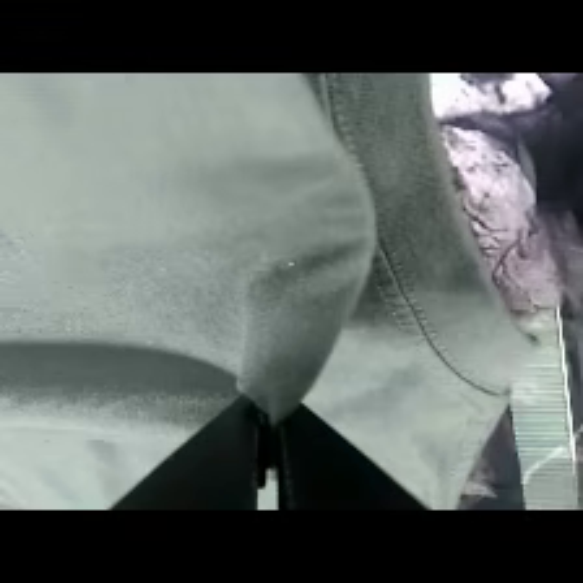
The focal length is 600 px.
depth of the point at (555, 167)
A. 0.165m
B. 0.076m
A

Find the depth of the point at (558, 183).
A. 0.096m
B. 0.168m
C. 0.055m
B

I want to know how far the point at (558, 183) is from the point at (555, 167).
0.005m.

